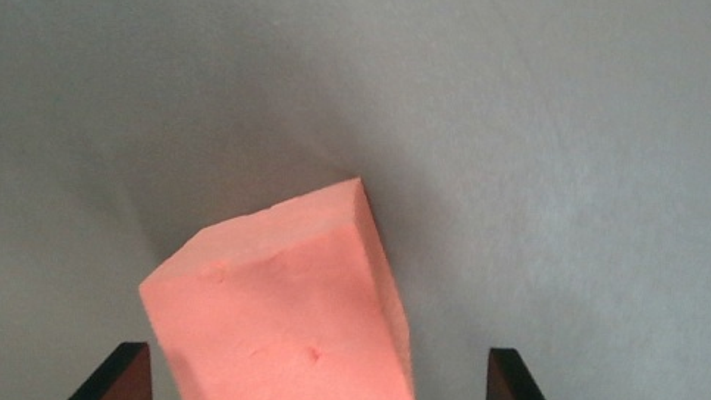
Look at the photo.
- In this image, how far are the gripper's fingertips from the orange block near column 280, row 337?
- 22 mm.
